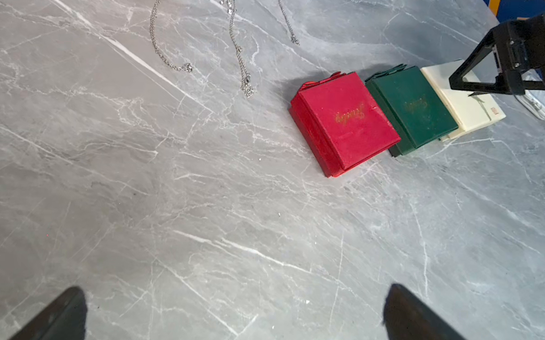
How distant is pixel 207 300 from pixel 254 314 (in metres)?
0.039

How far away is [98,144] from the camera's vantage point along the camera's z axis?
0.248m

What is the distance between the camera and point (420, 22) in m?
0.508

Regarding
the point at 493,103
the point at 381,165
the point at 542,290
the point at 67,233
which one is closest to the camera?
the point at 67,233

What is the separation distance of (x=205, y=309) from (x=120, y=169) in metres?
0.126

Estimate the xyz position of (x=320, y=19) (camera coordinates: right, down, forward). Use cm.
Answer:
(6.6, -19.8, 41.7)

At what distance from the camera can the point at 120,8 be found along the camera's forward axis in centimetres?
29.9

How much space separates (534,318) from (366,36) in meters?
0.354

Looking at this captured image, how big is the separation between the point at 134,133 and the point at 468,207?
1.245 feet

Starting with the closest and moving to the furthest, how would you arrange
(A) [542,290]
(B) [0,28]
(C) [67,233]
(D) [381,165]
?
(C) [67,233] → (B) [0,28] → (D) [381,165] → (A) [542,290]

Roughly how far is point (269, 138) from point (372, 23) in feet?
0.897

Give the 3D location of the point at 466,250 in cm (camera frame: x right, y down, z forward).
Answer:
(20.5, 7.8, 37.0)

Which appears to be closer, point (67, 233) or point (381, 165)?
point (67, 233)

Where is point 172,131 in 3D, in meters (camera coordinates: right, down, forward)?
(-0.095, -0.034, 0.279)

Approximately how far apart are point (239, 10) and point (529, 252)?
43.4 centimetres

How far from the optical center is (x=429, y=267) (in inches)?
13.50

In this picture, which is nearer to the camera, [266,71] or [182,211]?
[182,211]

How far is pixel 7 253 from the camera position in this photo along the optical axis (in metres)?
0.202

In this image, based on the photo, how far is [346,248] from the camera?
0.312 m

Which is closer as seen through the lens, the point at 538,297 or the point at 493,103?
the point at 538,297

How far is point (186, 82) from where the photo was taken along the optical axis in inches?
11.85

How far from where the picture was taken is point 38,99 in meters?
0.238

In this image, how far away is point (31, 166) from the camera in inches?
8.78
